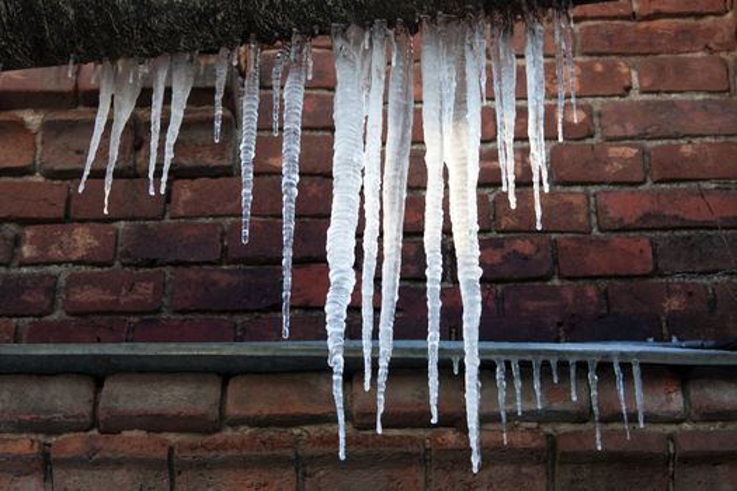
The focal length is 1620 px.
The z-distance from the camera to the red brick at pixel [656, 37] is 2.42 m.
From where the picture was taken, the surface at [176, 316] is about 2.19 m away.
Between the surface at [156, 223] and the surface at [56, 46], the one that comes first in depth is the surface at [56, 46].
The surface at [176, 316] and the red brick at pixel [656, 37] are 0.83 m apart.
